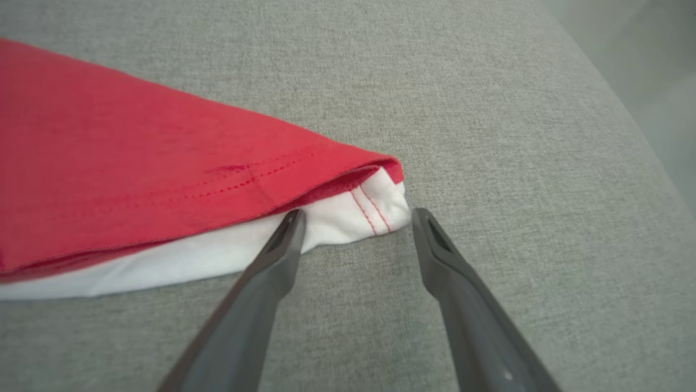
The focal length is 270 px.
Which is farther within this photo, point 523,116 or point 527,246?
point 523,116

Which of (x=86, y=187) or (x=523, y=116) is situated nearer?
(x=86, y=187)

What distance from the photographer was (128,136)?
0.325 ft

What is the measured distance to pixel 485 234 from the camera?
0.115 m

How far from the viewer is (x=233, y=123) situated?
109mm

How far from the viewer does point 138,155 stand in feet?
0.320

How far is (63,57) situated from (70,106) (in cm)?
2.8

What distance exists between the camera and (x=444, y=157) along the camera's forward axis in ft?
0.413

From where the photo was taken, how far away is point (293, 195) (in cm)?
10.0

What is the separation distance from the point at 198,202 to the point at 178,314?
37 mm

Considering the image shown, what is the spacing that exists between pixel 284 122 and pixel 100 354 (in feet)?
0.324

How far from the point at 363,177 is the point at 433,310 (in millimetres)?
56

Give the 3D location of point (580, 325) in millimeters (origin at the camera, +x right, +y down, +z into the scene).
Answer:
(97, 54, 108)

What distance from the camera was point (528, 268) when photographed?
11.2cm

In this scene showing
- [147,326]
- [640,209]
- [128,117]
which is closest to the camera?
[147,326]

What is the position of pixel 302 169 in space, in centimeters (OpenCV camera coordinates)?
(-1.8, -1.0, 10.5)

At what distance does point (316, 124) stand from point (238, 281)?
2.89 inches

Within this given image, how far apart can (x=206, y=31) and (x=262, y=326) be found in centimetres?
13.8

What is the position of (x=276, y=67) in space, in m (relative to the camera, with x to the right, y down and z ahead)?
(-0.034, -0.061, 0.128)

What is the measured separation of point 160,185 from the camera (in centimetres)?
9.5

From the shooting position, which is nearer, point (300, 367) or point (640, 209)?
point (300, 367)

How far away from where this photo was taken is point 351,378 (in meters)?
0.087

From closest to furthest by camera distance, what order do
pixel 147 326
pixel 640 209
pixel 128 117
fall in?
pixel 147 326, pixel 128 117, pixel 640 209
